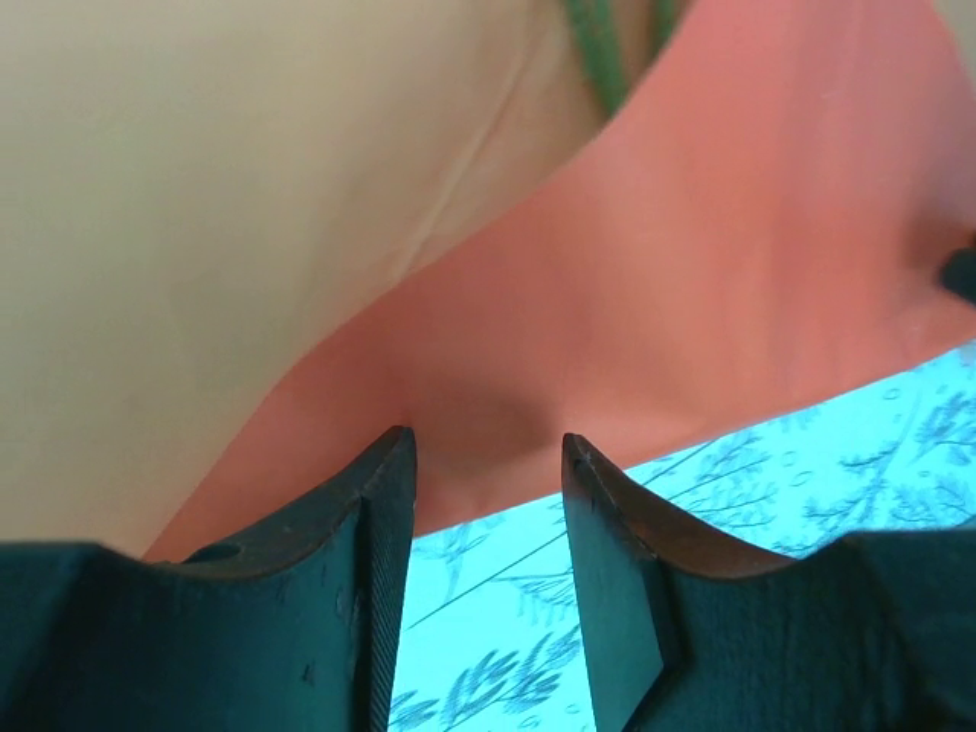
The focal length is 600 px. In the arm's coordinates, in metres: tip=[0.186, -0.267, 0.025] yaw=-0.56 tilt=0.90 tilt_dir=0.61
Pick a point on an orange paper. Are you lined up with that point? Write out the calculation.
Orange paper: at (729, 260)
Going straight down, the gripper lands at: (463, 432)
Gap right in the image ~ 0.092 m
Gap up in the image ~ 0.051 m
Image right, in the arm's axes = (cos(yaw), sin(yaw)) = (cos(-0.56), sin(-0.56)) = (0.847, -0.531)
Image up, in the arm's axes = (-sin(yaw), cos(yaw)) = (0.531, 0.847)
Move = gap right * image right + gap up * image up = 0.092 * (0.847, -0.531) + 0.051 * (0.531, 0.847) = (0.105, -0.006) m
Target = tip + move = (0.186, -0.267) + (0.105, -0.006) = (0.291, -0.273) m
Length of the move = sqrt(0.105**2 + (-0.006)**2) = 0.105 m
Lined up (within 0.02 m)? 0.105 >= 0.02, so no
